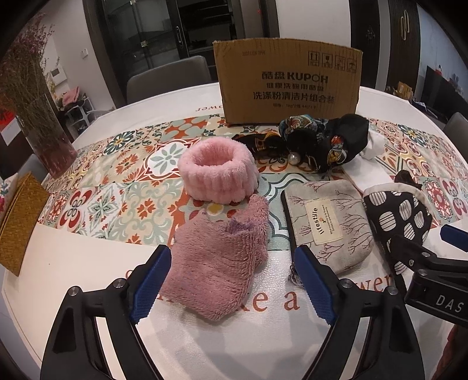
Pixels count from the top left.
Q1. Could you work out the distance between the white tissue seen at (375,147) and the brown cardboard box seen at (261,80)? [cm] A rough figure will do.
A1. 19 centimetres

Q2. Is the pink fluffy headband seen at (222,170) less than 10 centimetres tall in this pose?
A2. yep

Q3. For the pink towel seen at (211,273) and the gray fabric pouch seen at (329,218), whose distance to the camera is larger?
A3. the gray fabric pouch

